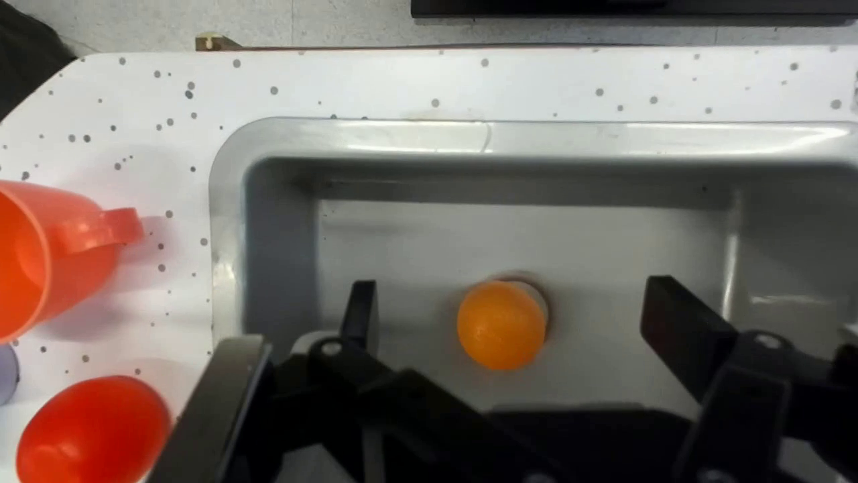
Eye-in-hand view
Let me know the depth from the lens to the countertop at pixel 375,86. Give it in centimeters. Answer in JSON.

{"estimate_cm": 19.0}

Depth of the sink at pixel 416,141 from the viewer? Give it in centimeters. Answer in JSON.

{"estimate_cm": 19.0}

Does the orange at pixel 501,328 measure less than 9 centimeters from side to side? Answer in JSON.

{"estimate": true}

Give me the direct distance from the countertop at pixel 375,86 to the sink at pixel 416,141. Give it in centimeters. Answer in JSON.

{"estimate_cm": 2.6}

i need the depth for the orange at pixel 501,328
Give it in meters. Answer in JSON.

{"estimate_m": 0.204}

